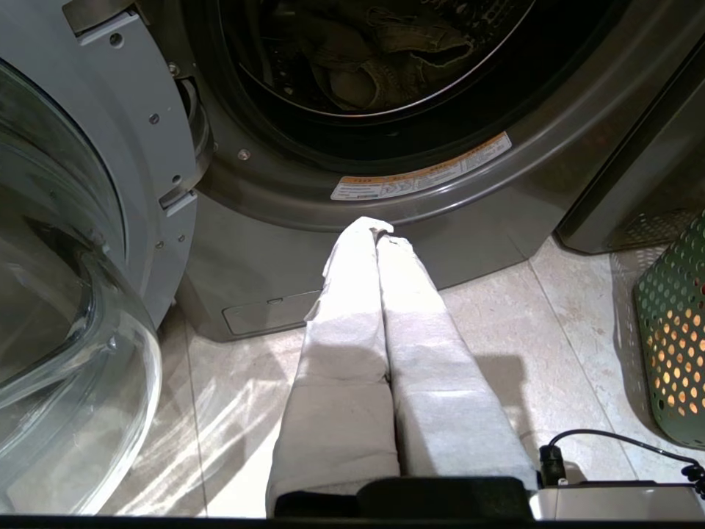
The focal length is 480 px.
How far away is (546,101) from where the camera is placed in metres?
0.58

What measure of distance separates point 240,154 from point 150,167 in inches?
5.72

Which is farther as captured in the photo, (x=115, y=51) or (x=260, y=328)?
(x=260, y=328)

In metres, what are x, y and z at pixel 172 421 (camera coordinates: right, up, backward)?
(-0.293, -0.256, -0.758)

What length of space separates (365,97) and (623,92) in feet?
1.10

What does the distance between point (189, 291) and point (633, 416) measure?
74.2 centimetres

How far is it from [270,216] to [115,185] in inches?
9.12

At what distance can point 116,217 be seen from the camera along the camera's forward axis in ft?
1.17

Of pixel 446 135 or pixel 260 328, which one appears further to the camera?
pixel 260 328

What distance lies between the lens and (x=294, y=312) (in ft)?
2.56

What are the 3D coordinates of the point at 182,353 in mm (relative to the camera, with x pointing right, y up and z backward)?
(-297, -155, -815)

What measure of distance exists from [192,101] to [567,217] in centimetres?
73.6

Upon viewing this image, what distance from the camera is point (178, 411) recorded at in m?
0.77

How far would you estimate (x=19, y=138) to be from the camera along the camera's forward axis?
25.9 cm

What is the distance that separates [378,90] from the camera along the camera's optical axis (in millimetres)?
709

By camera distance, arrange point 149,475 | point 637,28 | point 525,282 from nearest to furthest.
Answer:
point 637,28, point 149,475, point 525,282

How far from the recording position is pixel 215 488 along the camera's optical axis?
71.1 cm

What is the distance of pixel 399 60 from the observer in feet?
2.30

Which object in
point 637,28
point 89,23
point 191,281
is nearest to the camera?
point 89,23

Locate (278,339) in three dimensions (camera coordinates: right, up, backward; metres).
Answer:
(-0.131, -0.134, -0.836)

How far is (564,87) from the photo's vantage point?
57.4 centimetres

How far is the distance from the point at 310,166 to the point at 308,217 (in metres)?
0.07

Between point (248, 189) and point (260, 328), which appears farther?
point (260, 328)
